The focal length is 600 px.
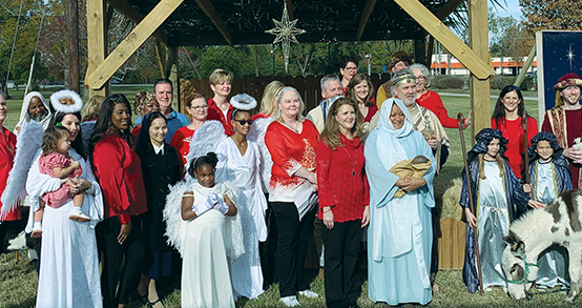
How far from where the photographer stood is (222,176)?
4812mm

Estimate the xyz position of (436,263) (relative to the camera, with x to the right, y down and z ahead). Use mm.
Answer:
(1261, 946, 5259)

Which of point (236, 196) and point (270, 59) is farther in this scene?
point (270, 59)

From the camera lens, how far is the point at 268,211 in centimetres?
595

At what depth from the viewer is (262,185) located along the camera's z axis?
5.13m

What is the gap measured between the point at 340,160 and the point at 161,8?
2.91 m

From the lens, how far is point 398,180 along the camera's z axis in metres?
4.55

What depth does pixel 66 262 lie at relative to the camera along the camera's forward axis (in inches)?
160

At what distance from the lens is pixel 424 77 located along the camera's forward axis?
19.3 feet

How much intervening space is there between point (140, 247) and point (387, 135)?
6.87 feet

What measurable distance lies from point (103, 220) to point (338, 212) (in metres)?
1.74

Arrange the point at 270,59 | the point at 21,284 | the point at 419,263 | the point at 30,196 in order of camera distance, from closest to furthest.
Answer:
the point at 30,196
the point at 419,263
the point at 21,284
the point at 270,59

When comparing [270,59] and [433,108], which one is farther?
[270,59]

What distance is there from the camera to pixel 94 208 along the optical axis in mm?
4173

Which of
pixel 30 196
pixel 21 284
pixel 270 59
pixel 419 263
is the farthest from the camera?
pixel 270 59

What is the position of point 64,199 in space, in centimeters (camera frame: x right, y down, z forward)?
(-151, 30, 403)

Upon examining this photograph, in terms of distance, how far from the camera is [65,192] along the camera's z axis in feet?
13.1

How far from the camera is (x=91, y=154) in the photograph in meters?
4.45

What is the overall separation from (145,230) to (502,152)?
3.02 meters

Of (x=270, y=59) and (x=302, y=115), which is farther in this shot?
(x=270, y=59)

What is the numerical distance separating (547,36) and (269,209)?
11.7 feet

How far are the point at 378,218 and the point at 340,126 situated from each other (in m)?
0.78

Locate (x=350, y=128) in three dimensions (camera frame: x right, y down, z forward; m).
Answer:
(0.45, -0.19, 4.62)
